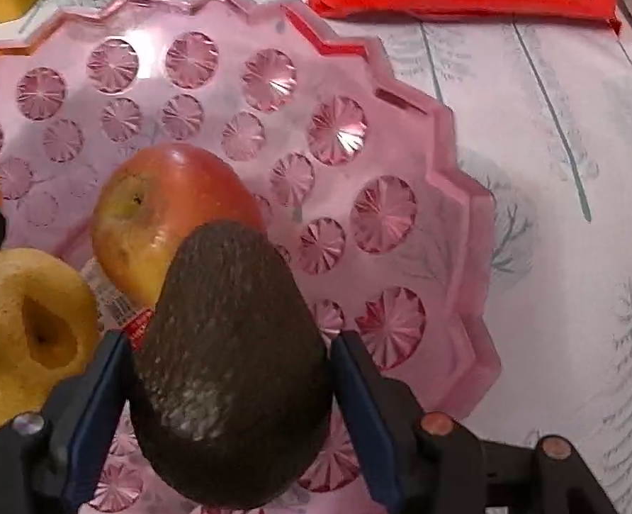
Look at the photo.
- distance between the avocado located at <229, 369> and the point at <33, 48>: 0.202 m
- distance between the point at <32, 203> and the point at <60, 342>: 0.094 m
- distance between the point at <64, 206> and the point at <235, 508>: 0.176 m
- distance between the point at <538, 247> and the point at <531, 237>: 0.007 m
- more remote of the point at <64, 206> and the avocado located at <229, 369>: the point at <64, 206>
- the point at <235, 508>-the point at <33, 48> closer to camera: the point at <235, 508>
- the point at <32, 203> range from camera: 0.188 m
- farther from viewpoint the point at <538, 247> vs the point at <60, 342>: the point at <538, 247>
